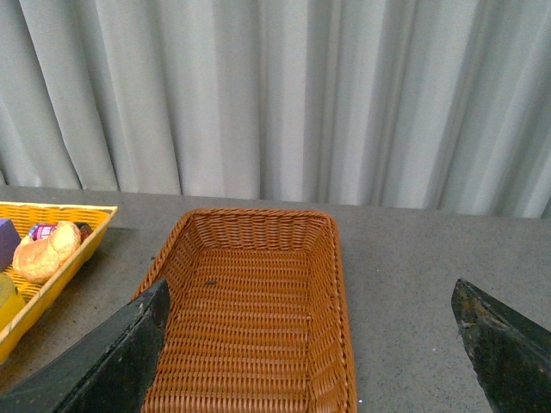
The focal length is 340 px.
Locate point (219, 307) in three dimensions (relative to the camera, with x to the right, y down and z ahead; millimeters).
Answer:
(-73, 126, 446)

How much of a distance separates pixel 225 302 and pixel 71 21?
54.3cm

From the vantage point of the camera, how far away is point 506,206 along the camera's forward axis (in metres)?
0.693

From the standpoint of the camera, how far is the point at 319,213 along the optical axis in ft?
1.762

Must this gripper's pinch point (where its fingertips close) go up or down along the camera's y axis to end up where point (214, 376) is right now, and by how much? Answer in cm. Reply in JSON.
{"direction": "down", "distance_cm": 15.3}

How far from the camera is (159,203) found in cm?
71.8

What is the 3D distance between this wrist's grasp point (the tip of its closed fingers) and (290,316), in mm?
351

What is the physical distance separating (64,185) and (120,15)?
15.97 inches

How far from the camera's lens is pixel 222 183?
2.371 feet

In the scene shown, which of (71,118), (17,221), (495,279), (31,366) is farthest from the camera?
(71,118)

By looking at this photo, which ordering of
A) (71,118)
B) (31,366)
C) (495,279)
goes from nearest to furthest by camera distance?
(31,366) < (495,279) < (71,118)

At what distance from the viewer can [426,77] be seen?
1.933ft

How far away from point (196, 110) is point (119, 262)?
0.307 metres

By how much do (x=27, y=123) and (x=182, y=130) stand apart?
0.996 ft

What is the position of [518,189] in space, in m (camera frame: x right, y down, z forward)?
(0.479, -0.042, 0.671)

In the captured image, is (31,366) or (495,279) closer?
(31,366)

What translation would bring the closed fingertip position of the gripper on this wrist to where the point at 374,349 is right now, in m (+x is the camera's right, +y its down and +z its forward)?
(0.110, 0.143, 0.306)

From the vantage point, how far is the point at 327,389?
13.01 inches

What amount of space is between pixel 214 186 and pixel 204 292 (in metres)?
0.311

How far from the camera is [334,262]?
0.443 m

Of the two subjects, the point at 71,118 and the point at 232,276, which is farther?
the point at 71,118

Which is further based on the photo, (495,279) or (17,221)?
(17,221)

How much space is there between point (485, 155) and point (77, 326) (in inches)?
28.46

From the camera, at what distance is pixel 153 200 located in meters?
0.726

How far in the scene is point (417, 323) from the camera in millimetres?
441

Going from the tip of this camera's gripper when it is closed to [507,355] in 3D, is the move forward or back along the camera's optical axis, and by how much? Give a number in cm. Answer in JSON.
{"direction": "back", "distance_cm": 2.2}

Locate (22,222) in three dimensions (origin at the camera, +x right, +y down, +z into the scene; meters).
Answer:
(-0.440, 0.020, 0.590)
